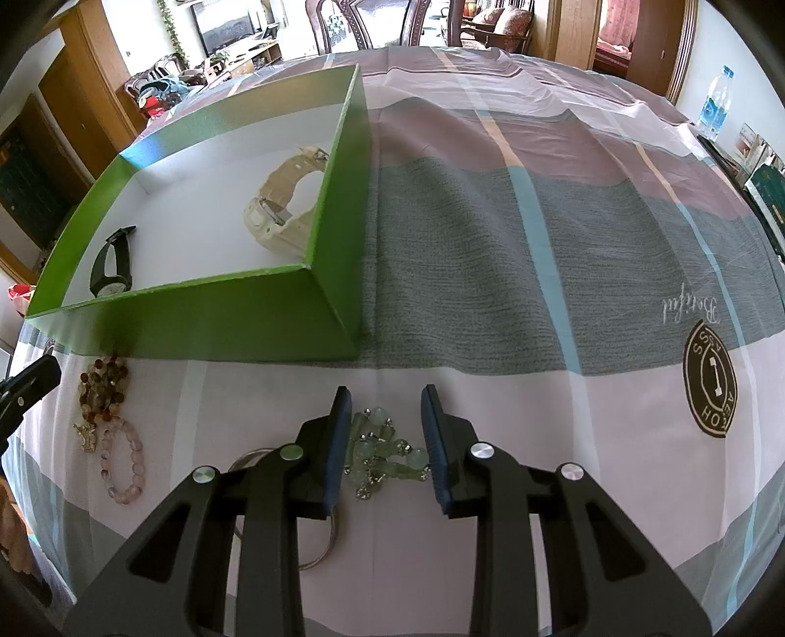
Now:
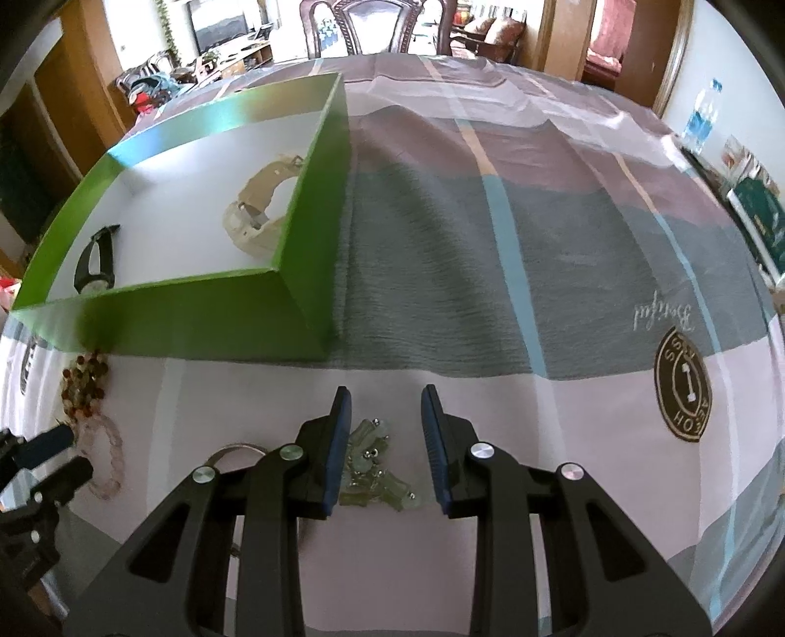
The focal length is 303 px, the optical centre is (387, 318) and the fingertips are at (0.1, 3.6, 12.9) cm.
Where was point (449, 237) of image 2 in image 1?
[480, 232]
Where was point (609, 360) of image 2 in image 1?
[640, 355]
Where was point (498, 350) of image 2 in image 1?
[533, 347]
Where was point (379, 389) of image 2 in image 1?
[410, 388]
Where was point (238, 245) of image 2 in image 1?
[261, 242]
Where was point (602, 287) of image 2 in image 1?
[631, 280]
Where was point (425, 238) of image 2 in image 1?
[454, 233]
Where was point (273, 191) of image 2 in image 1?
[294, 186]
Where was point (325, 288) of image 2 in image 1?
[354, 284]
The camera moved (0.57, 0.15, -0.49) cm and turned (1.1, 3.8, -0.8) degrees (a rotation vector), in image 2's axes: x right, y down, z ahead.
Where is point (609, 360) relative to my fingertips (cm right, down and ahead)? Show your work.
Same point in image 1: (640, 355)
Lens distortion: too large to triangulate
Estimated depth ≈ 13.9 cm
Right of the camera ≈ 12.8 cm
Down from the camera ≈ 2.4 cm
Offset = (right, down, depth) − fingertips = (12.8, 2.4, 13.9) − (0.1, 3.6, 12.9) = (12.7, -1.2, 1.0) cm
Would closing now pinch that exact spot? no
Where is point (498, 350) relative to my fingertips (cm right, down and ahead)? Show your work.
Same point in image 1: (533, 347)
Lens distortion: too large to triangulate
Estimated depth ≈ 14.4 cm
Right of the camera ≈ 5.6 cm
Down from the camera ≈ 1.6 cm
Offset = (right, down, depth) − fingertips = (5.6, 1.6, 14.4) − (0.1, 3.6, 12.9) = (5.5, -2.0, 1.5) cm
Would closing now pinch that exact spot? no
